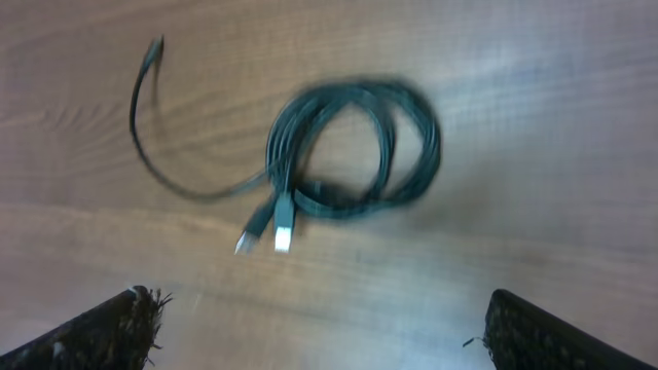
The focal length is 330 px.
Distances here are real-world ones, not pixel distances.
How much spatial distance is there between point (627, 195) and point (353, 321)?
209 millimetres

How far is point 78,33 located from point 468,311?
0.487 m

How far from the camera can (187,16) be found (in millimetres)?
316

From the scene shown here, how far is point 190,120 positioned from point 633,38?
0.340m

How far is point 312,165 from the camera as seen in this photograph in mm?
280

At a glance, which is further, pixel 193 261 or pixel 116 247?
pixel 116 247

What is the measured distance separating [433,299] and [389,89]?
16.1 centimetres

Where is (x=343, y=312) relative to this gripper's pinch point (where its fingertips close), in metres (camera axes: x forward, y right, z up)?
(0.186, 0.015, -0.075)

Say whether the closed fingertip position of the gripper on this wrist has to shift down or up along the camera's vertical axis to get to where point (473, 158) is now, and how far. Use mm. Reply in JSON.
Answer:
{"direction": "up", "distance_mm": 52}

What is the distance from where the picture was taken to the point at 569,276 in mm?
217

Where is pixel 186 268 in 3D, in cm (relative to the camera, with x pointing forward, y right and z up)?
(34.5, -14.5, -8.9)

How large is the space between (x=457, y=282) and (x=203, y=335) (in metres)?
0.260

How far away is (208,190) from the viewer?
324mm

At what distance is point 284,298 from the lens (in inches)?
11.90

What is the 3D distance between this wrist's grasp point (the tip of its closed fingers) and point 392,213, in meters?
0.171

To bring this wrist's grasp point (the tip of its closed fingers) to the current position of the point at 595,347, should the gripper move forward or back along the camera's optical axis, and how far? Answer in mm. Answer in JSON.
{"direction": "back", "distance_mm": 32}

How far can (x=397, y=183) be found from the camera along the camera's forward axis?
254 mm

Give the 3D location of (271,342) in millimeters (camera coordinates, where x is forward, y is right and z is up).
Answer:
(312, -51, -150)

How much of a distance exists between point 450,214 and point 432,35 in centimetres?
12.9

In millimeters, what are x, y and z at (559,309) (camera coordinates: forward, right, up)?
(221, 156, -85)

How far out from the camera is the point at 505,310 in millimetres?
85

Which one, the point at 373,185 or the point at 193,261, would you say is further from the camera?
the point at 193,261

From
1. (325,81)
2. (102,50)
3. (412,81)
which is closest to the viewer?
(412,81)

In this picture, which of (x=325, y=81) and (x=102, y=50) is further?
(x=102, y=50)

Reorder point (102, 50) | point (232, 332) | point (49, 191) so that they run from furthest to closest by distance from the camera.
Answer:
1. point (49, 191)
2. point (102, 50)
3. point (232, 332)

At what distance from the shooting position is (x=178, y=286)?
0.351 meters

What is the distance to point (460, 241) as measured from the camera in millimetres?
241
